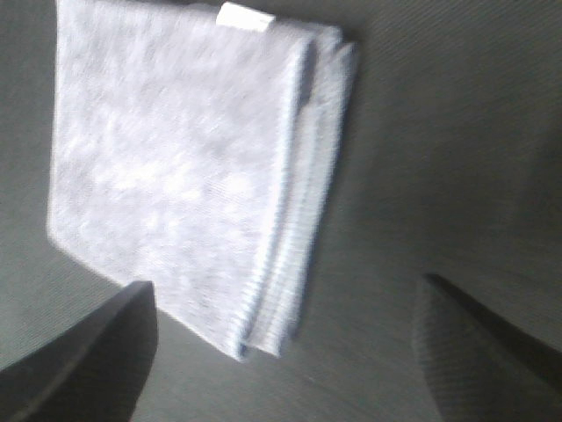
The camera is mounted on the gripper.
Point (376, 406) has a depth from the camera of 0.202 m.
Of point (272, 173) and point (117, 37), the one farther from the camera is point (117, 37).
The distance of point (490, 113) from point (223, 258) is about 0.129 m.
Ranking point (53, 25) and point (223, 258) by depth, the farther comes out as point (53, 25).
